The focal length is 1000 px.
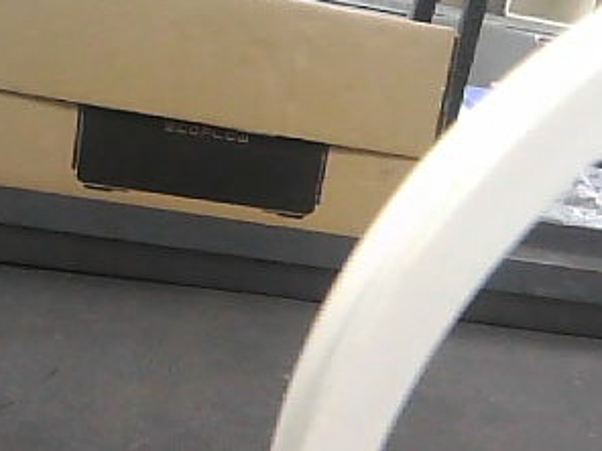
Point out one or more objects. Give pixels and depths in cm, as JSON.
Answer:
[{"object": "cardboard box", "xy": [190, 90], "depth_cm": 95.9}, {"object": "white curved PVC pipe", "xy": [462, 224], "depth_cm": 8.4}]

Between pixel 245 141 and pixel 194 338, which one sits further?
pixel 245 141

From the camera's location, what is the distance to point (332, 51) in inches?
38.31

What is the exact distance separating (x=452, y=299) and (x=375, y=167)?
931 mm

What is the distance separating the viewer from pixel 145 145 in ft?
3.180

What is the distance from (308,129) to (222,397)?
11.99 inches

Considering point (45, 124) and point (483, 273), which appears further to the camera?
point (45, 124)

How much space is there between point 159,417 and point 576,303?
0.507m

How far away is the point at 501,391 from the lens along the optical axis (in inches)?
36.12

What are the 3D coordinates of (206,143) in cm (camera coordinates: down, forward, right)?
(-8.0, 97.9, -9.2)

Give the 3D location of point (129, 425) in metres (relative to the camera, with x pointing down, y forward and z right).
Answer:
(0.149, 0.738, -0.127)

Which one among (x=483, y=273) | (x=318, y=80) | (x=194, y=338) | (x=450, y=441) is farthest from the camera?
(x=318, y=80)

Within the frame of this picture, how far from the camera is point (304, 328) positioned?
3.145 feet

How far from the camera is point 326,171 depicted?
100.6 centimetres

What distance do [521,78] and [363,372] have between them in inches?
1.17

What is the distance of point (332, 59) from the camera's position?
0.975 meters

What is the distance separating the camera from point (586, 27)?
0.090m

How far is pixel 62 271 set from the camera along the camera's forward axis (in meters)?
0.976
